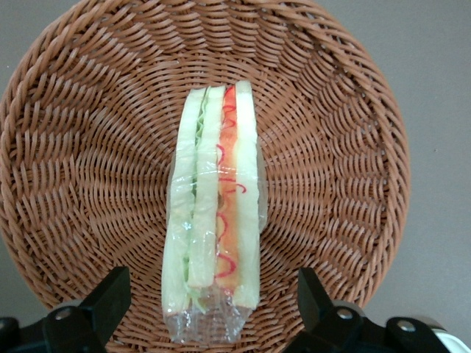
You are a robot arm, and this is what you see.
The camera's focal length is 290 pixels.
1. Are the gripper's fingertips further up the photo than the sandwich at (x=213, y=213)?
no
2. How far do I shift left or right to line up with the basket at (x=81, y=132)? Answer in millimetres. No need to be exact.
left by 116 mm
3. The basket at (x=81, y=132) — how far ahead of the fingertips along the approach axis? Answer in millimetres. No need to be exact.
~85 mm
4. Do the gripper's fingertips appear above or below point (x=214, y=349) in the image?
above
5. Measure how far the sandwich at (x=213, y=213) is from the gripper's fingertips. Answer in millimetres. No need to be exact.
~40 mm
